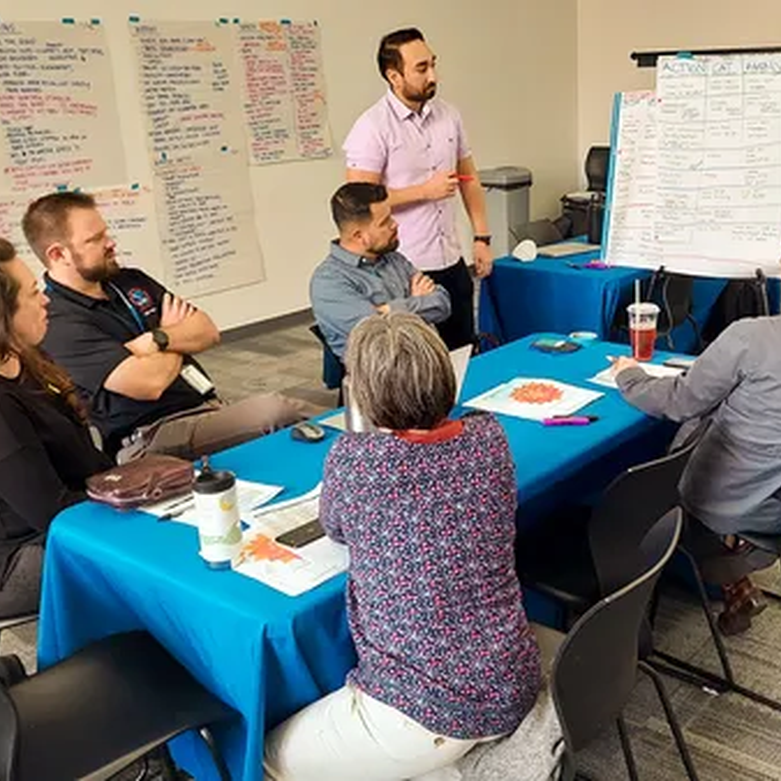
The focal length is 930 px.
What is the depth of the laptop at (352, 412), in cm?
206.6
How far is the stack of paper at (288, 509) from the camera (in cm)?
162.9
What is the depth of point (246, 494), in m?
1.679
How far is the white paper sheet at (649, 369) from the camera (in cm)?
236.9
